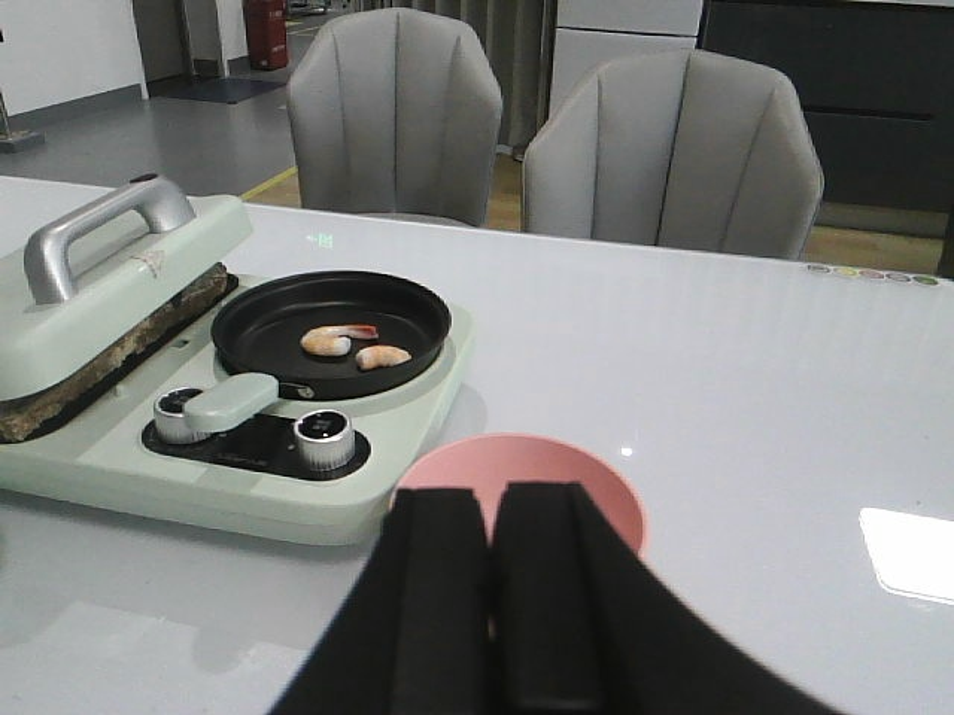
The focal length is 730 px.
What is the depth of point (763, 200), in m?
1.190
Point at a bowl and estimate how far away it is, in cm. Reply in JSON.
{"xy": [482, 462], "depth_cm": 43.2}
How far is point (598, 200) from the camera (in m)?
1.309
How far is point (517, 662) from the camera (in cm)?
7.7
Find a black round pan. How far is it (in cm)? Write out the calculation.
Pixel: (260, 328)
Edges: (212, 335), (446, 335)
Size in the image = 446 − 212 = 234 px
True size ≈ 15.8 cm
Distance from the camera = focal length × true size / size in the image = 730 × 15.8 / 234 = 49.3 cm
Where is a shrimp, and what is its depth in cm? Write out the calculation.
Pixel: (376, 356)
Edges: (357, 360), (405, 351)
Size in the image = √((405 − 357)² + (360 − 351)²) = 49 px
True size ≈ 3.4 cm
Distance from the camera = focal length × true size / size in the image = 730 × 3.4 / 49 = 50.7 cm
